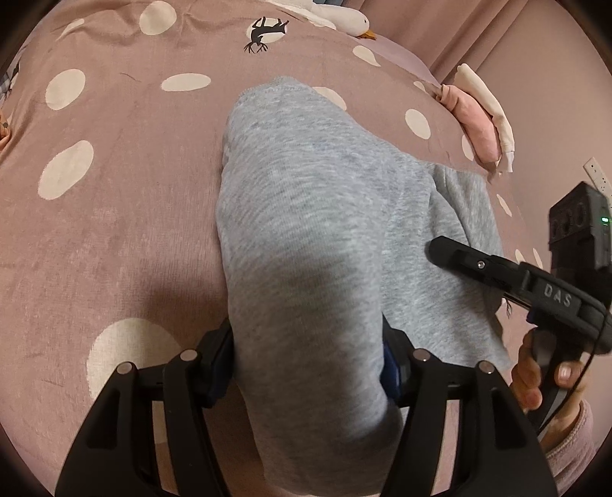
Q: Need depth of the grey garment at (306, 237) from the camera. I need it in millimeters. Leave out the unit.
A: 72
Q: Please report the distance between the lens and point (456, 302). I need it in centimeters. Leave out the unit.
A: 11.2
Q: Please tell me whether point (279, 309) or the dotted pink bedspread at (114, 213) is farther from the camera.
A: dotted pink bedspread at (114, 213)
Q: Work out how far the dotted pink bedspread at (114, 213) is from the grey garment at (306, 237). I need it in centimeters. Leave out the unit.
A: 12.3
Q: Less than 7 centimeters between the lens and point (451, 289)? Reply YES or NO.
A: NO.
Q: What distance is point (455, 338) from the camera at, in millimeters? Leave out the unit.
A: 110
